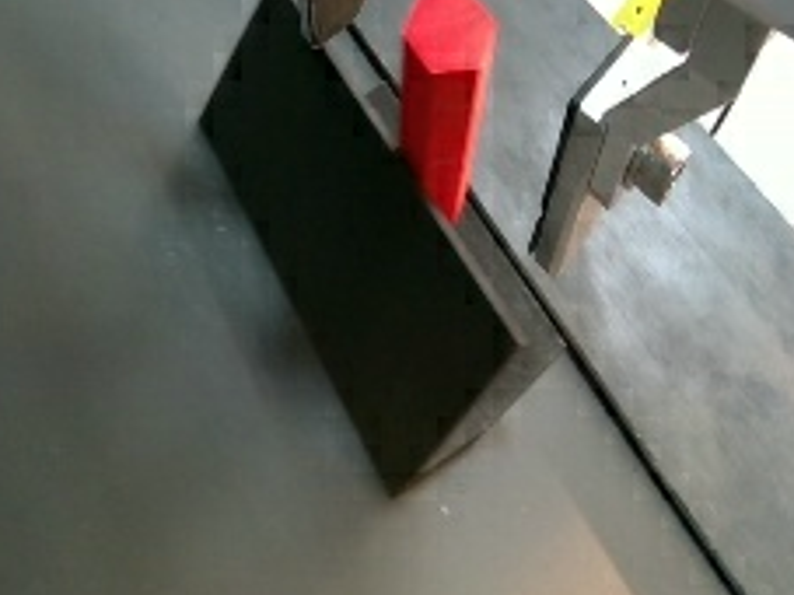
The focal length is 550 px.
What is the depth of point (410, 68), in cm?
13.2
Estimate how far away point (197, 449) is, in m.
0.113
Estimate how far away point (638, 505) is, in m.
0.279
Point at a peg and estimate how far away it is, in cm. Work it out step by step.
Pixel: (438, 99)
Edges: (399, 103), (483, 107)
Size in the image = √((483 − 399)² + (107 − 103)²) = 84 px
Actual size ≈ 2.1 cm
Distance from the camera = focal length × actual size ÷ size in the image = 550 × 2.1 ÷ 84 = 13.8 cm
